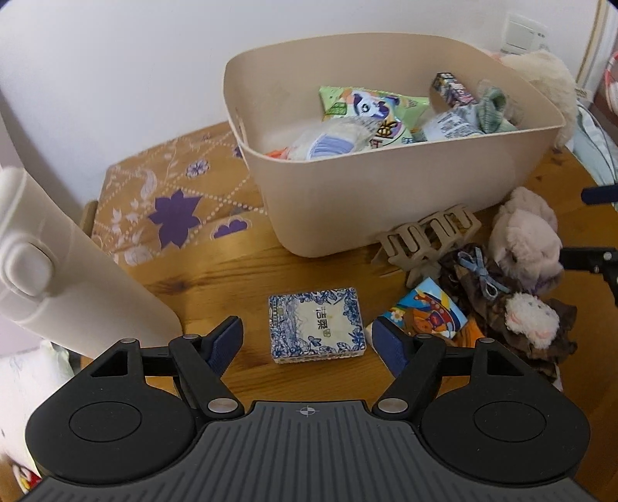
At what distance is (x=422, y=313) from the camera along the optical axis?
188 mm

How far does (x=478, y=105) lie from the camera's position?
0.204 meters

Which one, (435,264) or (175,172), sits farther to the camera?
(175,172)

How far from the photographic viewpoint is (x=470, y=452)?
4.2 centimetres

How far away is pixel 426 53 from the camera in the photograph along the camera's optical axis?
10.42 inches

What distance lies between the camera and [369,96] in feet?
0.831

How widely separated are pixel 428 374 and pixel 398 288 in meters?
0.152

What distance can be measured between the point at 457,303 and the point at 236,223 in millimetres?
204

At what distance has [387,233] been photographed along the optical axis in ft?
0.708

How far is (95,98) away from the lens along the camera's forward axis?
0.759ft

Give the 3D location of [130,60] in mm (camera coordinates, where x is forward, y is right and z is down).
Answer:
(221, -204, -225)

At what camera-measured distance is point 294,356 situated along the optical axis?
0.189m

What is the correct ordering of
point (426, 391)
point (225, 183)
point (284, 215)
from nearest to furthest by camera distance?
point (426, 391)
point (284, 215)
point (225, 183)

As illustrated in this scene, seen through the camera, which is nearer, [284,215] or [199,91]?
[284,215]

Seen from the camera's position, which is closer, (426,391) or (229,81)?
(426,391)

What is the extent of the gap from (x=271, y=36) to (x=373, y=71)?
0.432ft

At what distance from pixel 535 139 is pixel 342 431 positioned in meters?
0.249

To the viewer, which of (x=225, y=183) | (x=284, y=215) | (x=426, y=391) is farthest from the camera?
(x=225, y=183)

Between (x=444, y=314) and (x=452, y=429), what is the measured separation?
150 mm

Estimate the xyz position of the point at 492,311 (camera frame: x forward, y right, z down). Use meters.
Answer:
(0.178, 0.134, 0.039)

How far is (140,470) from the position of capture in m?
0.037

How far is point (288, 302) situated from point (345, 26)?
0.347 meters

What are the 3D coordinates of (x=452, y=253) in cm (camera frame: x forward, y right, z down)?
(20.7, 11.3, -0.3)
